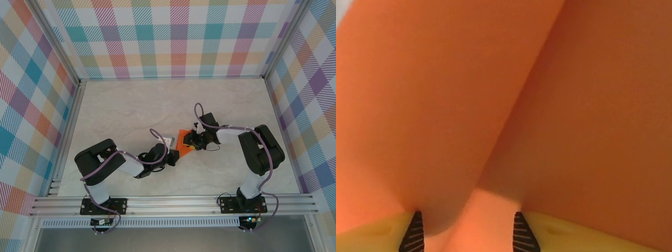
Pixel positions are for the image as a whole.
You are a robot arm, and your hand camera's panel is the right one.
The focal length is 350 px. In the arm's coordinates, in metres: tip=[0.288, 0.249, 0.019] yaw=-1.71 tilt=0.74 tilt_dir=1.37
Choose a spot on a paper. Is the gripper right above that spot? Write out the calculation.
Paper: at (539, 14)
Going straight down, the gripper lands at: (484, 215)
Offset right in the picture ~ 0.012 m
Offset up in the picture ~ 0.057 m
Picture right, in the arm's axes = (cos(yaw), sin(yaw)) = (cos(-1.71), sin(-1.71)) = (-0.139, -0.990)
Picture up, in the arm's axes = (-sin(yaw), cos(yaw)) = (0.990, -0.139)
Move = offset right * picture right + offset up * picture up = 0.012 * (-0.139, -0.990) + 0.057 * (0.990, -0.139) = (0.055, -0.020) m
Target = tip + move = (0.288, 0.249) + (0.055, -0.020) = (0.343, 0.229) m
Length of the move = sqrt(0.055**2 + (-0.020)**2) = 0.059 m
Lined up (within 0.02 m)? 0.059 >= 0.02, so no
